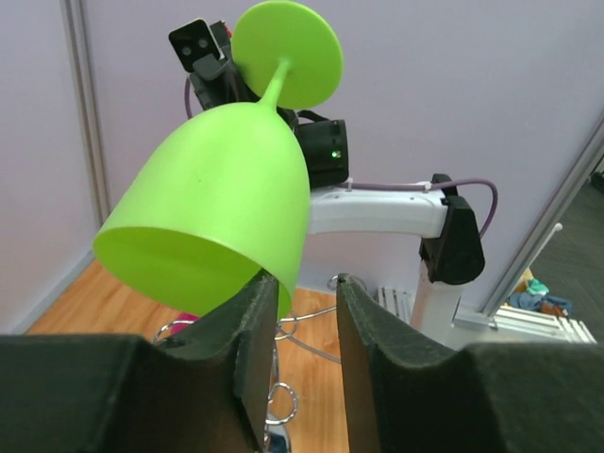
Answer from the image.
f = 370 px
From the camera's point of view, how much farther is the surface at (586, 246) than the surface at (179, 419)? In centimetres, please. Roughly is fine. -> about 313 cm
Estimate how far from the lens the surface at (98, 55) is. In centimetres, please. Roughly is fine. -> about 73 cm
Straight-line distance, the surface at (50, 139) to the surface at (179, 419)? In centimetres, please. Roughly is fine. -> about 84 cm
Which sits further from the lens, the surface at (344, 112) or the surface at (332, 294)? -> the surface at (332, 294)
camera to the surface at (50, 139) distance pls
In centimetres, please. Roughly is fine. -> about 71 cm
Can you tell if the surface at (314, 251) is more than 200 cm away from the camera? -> no
